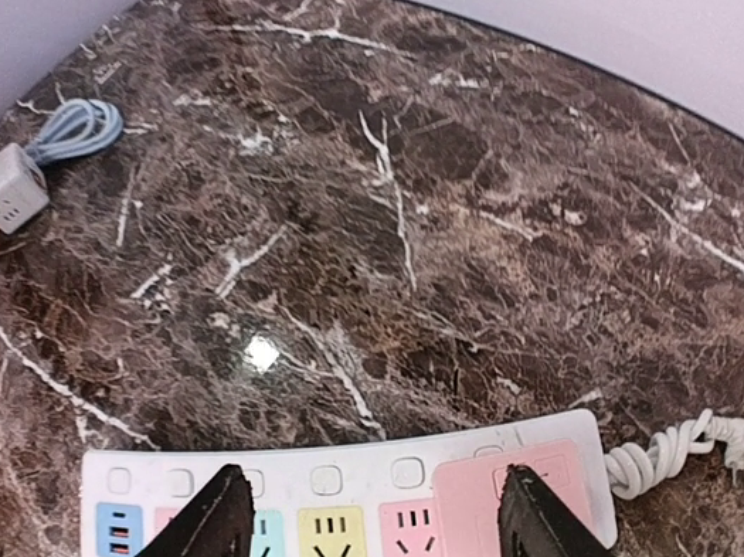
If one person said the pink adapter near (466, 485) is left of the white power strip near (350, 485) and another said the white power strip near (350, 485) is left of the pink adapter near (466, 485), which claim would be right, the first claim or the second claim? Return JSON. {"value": "the second claim"}
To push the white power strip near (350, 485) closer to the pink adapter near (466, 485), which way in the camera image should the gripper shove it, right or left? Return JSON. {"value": "right"}
